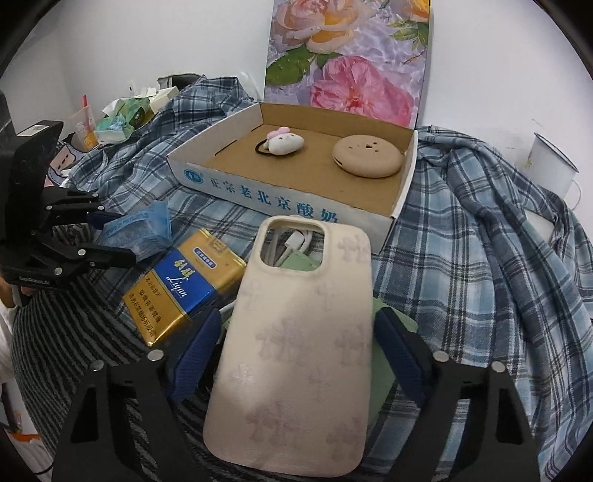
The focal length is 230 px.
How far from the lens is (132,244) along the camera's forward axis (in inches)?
5.93

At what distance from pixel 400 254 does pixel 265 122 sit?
0.956ft

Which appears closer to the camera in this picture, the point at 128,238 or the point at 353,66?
the point at 128,238

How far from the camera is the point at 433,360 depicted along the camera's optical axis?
6.6cm

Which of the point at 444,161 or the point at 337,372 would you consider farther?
the point at 444,161

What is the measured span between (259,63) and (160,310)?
1.856 ft

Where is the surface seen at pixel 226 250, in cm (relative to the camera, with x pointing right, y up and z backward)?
(-4.7, -0.2, -15.2)

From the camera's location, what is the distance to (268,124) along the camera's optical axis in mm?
324

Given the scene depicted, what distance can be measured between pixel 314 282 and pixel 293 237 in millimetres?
53

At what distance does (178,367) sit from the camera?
6.6cm

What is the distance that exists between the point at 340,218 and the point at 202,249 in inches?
3.93

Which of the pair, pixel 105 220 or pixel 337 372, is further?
pixel 105 220

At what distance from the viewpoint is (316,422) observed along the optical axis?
74mm

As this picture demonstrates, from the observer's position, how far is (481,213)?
163 millimetres

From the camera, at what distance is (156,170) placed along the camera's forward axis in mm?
279

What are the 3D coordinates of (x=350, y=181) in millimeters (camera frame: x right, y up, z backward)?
(56, 67, -221)

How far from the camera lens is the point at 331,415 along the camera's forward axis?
0.08 m

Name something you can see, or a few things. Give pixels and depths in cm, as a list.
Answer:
- pack (137, 234): 15.0 cm
- cream phone case (297, 334): 10.1 cm
